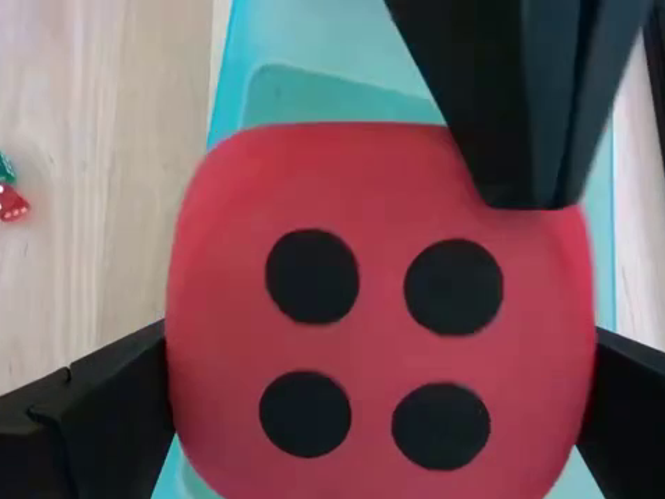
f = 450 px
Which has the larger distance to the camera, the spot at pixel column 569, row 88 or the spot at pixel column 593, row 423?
I'd go with the spot at pixel column 593, row 423.
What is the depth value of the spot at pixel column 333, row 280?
0.074 m, roughly.
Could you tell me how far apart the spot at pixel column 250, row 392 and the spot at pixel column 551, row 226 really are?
~0.057 m
